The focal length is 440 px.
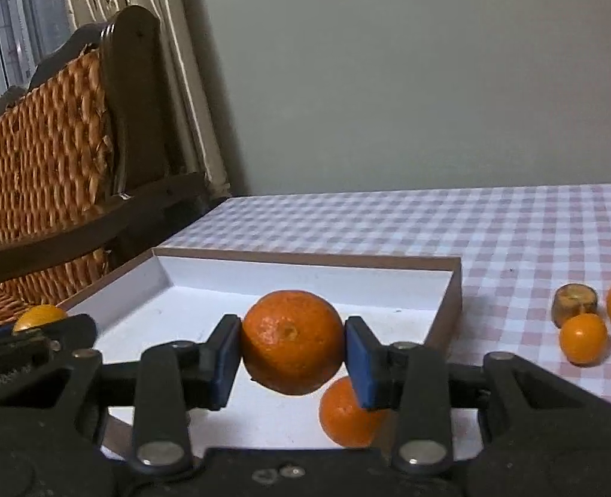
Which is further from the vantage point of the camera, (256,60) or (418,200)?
(256,60)

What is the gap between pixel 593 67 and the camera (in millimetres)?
435

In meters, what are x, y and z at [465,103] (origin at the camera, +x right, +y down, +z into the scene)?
(0.217, -0.191, 0.551)

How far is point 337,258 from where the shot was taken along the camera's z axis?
352mm

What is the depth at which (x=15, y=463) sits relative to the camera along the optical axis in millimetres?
48

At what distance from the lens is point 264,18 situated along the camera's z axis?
25.99 inches

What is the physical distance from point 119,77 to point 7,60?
4.815 feet

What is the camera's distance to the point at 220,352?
0.357ft

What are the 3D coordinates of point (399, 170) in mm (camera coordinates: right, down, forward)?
(140, -114, 649)

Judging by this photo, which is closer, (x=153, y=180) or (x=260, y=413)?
(x=260, y=413)

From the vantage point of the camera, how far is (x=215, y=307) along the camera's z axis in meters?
0.406

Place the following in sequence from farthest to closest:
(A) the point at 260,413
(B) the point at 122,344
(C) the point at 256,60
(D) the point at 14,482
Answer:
(C) the point at 256,60 > (B) the point at 122,344 > (A) the point at 260,413 > (D) the point at 14,482

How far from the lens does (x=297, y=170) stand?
0.751m

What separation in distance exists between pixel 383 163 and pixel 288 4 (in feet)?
0.966

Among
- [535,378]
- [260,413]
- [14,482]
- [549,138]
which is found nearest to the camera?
[14,482]

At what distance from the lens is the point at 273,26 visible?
0.656 m

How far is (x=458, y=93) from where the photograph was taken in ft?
1.807

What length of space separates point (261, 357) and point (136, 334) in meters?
0.301

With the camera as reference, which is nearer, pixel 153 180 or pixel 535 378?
pixel 535 378

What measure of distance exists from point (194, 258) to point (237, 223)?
22.0cm

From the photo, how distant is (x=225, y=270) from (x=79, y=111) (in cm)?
53.1

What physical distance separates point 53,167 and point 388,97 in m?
0.671

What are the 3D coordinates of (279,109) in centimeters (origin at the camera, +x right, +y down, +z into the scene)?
(-4.4, -23.1, 72.0)
